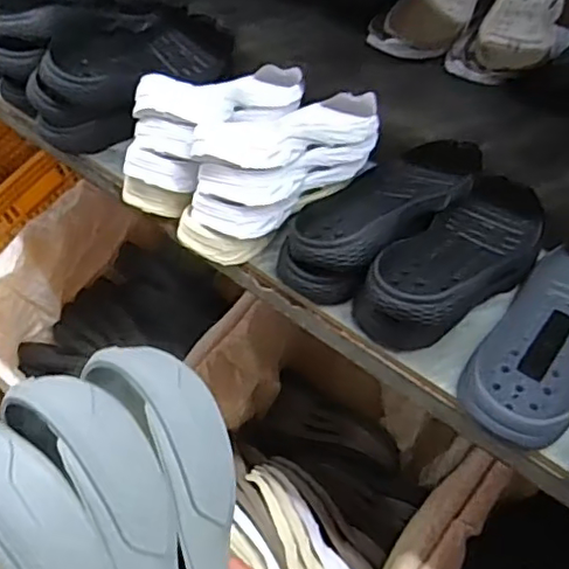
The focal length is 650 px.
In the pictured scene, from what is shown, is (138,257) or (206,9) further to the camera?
(138,257)

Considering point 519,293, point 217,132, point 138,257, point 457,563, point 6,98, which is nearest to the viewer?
point 217,132

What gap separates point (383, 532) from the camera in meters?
1.22

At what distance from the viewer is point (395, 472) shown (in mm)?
1271

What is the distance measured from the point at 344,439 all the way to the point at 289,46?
0.73m

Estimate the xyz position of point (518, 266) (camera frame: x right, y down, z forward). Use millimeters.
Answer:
(235, -17, 681)

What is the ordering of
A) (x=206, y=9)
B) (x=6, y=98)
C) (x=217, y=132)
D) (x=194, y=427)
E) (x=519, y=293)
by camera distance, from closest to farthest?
(x=194, y=427) → (x=217, y=132) → (x=519, y=293) → (x=6, y=98) → (x=206, y=9)

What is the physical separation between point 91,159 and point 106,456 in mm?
607

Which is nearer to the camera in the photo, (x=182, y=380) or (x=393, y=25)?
(x=182, y=380)

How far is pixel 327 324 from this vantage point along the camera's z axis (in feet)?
2.16

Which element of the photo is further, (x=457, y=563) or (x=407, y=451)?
(x=407, y=451)

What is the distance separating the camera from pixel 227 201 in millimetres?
632

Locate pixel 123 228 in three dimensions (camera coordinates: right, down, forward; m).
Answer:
(-0.369, -0.128, 1.476)

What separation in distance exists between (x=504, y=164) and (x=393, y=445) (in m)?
0.61

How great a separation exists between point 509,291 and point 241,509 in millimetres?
665

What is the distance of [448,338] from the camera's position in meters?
0.64

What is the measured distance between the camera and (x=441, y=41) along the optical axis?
40.47 inches

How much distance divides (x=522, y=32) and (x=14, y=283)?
1001 millimetres

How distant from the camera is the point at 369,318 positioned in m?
0.62

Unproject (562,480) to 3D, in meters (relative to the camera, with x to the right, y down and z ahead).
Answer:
(0.232, 0.165, 0.562)

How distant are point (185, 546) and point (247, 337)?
837 mm

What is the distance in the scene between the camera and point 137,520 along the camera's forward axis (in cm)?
25.8

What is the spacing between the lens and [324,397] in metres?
1.30
